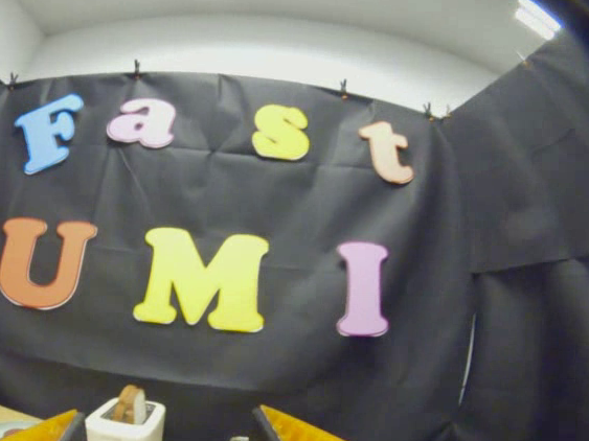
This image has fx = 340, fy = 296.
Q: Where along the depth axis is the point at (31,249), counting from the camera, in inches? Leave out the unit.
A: 32.0
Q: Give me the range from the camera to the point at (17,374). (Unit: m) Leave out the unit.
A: 0.624
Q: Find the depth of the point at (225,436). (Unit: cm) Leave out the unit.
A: 70.3
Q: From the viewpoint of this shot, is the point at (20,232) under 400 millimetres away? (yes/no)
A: No.
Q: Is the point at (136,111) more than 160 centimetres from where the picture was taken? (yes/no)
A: No.
